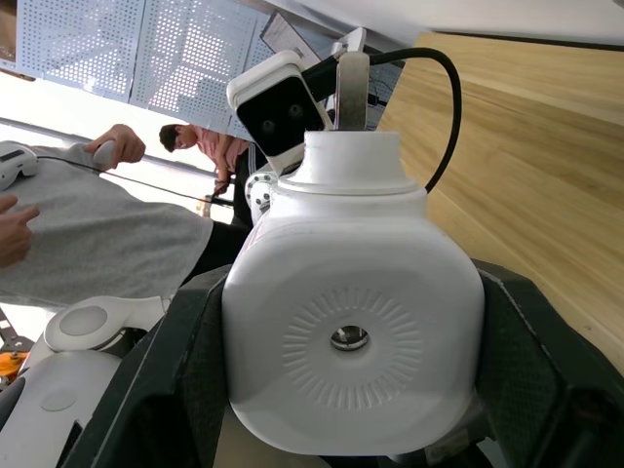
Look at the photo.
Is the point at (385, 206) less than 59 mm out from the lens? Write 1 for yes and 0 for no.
0
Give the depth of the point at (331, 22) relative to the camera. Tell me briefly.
About 1108 mm.
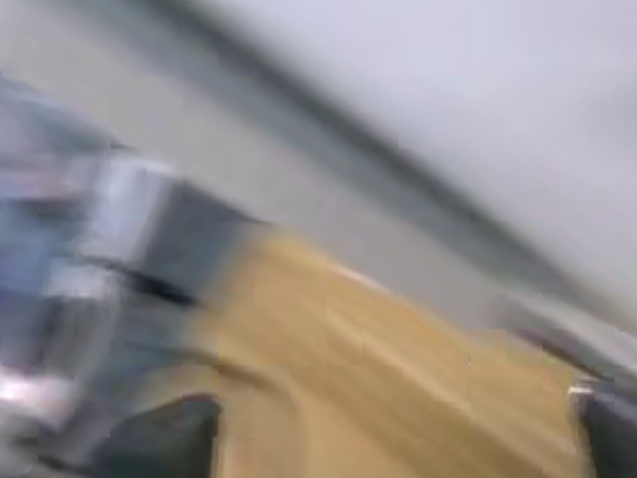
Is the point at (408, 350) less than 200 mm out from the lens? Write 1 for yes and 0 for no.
0
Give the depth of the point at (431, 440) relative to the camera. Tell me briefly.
About 475 mm.
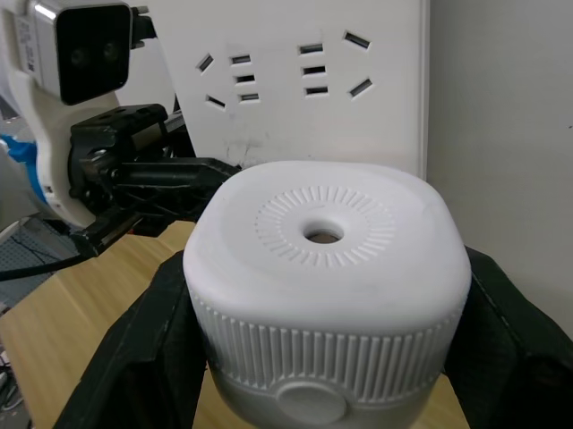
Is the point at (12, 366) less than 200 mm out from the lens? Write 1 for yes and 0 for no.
0
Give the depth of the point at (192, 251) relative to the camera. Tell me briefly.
About 68 mm.
